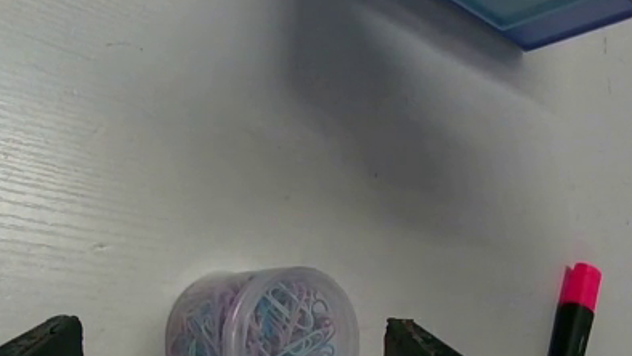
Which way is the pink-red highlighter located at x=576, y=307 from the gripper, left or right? right
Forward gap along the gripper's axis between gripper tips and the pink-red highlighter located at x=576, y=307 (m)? 0.171
